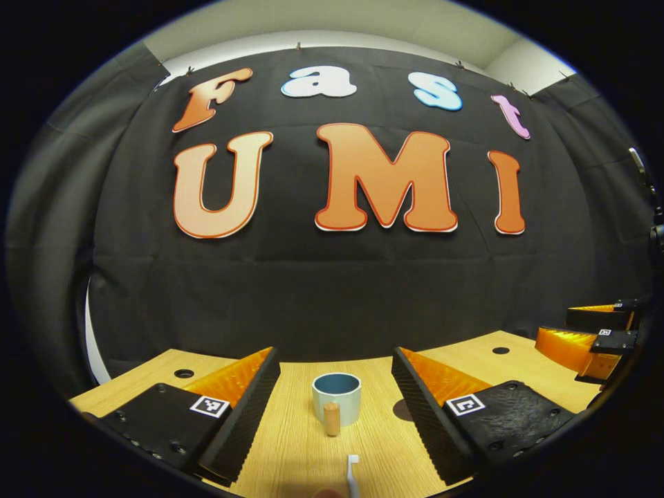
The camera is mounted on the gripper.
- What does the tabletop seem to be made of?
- Light-coloured wood
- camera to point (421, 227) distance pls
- 54.7cm
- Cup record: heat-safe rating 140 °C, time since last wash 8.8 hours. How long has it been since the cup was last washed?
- 8.8 hours
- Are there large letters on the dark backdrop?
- Yes, there are.
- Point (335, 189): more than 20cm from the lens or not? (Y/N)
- Y
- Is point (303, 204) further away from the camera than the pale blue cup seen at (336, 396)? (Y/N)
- Y
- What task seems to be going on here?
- A gripper seems to be getting ready to handle the small items on the table, perhaps to put a toothbrush in a cup.
